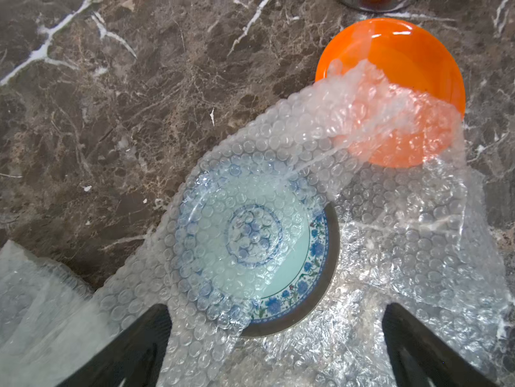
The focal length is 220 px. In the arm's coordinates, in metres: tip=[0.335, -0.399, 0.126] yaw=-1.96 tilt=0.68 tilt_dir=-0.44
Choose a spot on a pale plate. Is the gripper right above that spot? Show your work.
Pale plate: at (290, 268)
Where the gripper would land: (271, 277)
Offset right in the picture ~ 0.018 m
Offset up in the picture ~ 0.007 m
Picture right, in the arm's axes = (cos(yaw), sin(yaw)) = (cos(-1.96), sin(-1.96)) = (-0.379, -0.925)
Picture up, in the arm's axes = (-sin(yaw), cos(yaw)) = (0.925, -0.379)
Move = offset right * picture right + offset up * picture up = 0.018 * (-0.379, -0.925) + 0.007 * (0.925, -0.379) = (0.000, -0.019) m
Goal = tip + move = (0.335, -0.399) + (0.000, -0.019) = (0.335, -0.418) m
Distance to move = sqrt(0.000**2 + (-0.019)**2) = 0.019 m
Lined up (within 0.02 m)? 0.019 < 0.02, so yes
